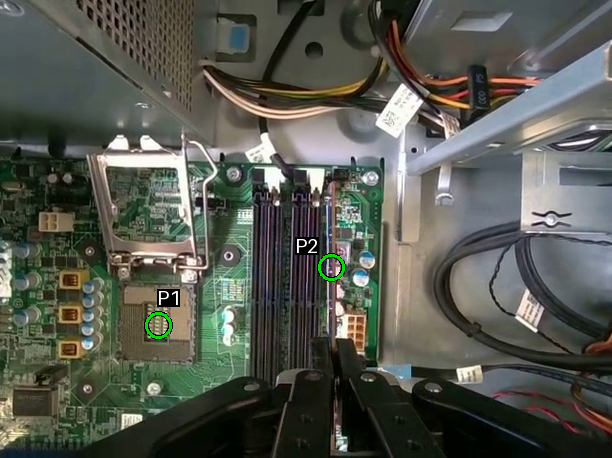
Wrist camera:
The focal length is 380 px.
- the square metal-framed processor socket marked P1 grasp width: 40mm
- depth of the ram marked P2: 196mm
